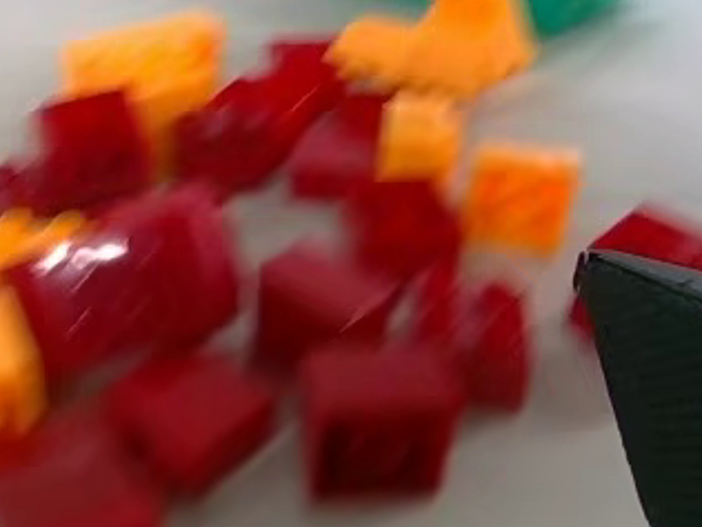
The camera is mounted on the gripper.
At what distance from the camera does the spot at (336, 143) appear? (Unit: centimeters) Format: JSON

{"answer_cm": 28.0}

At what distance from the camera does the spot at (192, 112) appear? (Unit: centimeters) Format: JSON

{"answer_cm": 28.0}

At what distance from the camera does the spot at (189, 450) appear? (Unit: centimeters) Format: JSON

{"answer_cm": 17.5}

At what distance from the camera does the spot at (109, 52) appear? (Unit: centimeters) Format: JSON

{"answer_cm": 29.1}

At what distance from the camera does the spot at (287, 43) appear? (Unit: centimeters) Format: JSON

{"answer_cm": 31.0}

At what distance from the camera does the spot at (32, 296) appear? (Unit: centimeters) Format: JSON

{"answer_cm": 18.6}

